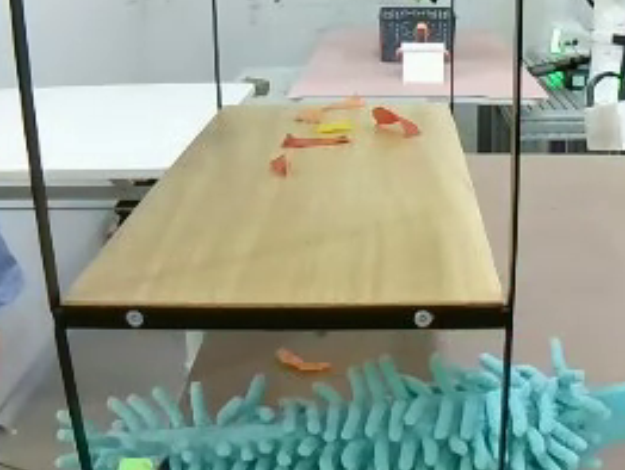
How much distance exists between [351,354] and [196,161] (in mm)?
194

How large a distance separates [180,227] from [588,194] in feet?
2.145

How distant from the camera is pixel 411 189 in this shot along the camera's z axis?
20.06 inches

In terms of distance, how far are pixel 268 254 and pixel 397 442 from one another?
0.378 ft

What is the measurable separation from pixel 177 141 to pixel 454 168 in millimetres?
817

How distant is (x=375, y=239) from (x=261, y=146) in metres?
0.198

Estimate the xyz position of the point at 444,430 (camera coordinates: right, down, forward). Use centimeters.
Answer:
(6.6, 9.8, 42.3)

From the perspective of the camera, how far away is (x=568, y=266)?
2.609ft

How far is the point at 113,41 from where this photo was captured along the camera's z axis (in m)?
3.203

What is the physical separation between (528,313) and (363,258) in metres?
0.337

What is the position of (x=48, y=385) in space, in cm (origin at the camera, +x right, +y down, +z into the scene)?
(-75.6, 43.3, 238.1)

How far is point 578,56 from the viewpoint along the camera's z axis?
2419 millimetres

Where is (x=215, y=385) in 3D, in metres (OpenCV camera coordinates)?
(-0.070, 0.109, 0.617)

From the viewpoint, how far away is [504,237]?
0.869m

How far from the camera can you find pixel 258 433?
43.7 centimetres

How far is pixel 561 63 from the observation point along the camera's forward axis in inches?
96.17

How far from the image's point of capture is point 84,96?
5.386ft

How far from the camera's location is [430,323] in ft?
1.213
